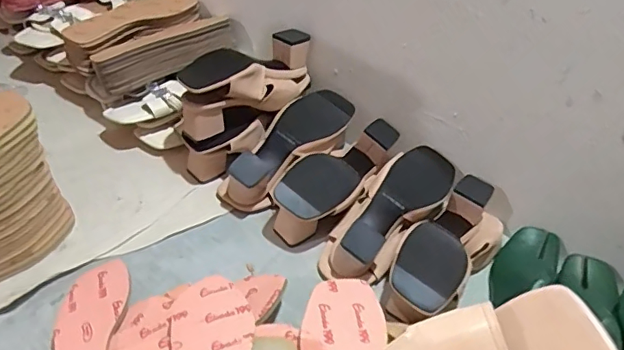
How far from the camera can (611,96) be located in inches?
24.09

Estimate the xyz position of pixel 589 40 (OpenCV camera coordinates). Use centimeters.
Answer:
(31.0, -15.1, 58.9)

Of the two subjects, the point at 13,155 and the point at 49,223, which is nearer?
the point at 13,155

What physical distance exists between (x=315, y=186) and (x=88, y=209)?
333mm

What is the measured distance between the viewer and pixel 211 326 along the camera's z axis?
0.53 meters

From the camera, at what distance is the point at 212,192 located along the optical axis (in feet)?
2.58

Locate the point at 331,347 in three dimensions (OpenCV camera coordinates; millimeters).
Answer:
(19, 170, 524)

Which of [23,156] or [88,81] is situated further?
[88,81]

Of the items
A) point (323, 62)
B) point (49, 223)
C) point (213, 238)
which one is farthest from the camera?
point (323, 62)

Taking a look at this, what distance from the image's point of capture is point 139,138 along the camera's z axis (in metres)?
0.83

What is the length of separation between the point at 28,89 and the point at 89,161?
21.9 cm

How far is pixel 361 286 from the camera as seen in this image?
585 millimetres

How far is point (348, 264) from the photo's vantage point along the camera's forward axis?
2.363ft

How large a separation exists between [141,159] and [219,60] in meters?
0.22

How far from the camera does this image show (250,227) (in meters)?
0.75

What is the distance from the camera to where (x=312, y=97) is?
823 mm

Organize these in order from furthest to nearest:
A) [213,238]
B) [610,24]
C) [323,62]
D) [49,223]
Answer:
[323,62] > [213,238] > [49,223] > [610,24]

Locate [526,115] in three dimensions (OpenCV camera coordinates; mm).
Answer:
(282, -80, 694)

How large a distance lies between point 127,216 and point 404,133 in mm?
434

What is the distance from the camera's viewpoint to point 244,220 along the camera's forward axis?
30.00 inches

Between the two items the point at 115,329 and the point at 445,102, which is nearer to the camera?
the point at 115,329

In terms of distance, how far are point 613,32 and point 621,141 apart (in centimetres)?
13.6

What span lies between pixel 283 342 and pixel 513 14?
46.0 cm
